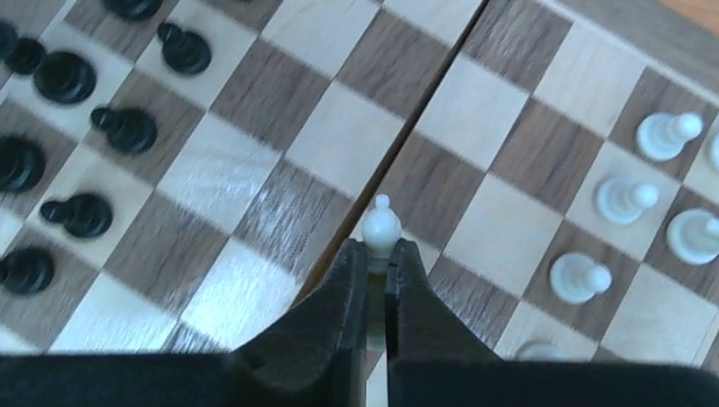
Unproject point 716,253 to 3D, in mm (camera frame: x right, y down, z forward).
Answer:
(115, 16, 179)

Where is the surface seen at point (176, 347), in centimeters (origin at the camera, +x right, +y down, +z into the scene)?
(-5.7, 4.5, 19.0)

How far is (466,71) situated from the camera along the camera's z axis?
0.637 feet

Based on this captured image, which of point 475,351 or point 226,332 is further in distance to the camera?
point 226,332

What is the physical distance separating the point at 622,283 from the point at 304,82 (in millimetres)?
125

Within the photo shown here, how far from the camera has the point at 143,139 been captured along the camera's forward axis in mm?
192

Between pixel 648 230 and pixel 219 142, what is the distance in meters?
0.145

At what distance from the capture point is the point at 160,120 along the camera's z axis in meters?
0.198

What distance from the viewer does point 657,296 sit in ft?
0.609

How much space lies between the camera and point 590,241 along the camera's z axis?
188 mm

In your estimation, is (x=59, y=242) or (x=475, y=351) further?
(x=59, y=242)

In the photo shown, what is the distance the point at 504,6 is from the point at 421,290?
0.128 m

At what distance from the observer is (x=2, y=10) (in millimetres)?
205

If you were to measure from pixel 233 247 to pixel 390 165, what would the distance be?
0.057m

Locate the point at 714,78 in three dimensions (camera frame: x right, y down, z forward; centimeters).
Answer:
(12.3, -4.4, 19.2)

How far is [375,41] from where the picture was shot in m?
0.197

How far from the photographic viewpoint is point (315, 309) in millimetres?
100

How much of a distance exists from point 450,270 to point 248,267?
0.065 meters

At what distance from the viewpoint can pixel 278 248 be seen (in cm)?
19.2

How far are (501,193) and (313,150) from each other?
6.3 cm
